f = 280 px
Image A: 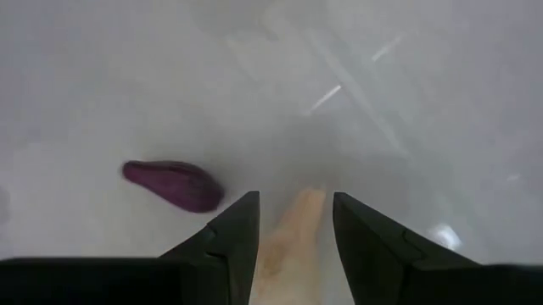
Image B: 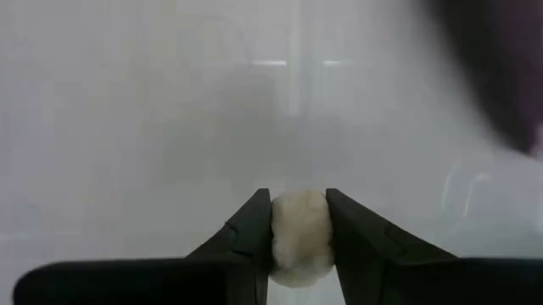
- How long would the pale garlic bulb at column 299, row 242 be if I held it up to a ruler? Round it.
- 3 centimetres
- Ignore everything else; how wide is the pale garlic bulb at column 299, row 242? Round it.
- 2 centimetres
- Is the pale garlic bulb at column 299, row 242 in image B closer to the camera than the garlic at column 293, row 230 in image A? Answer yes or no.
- yes
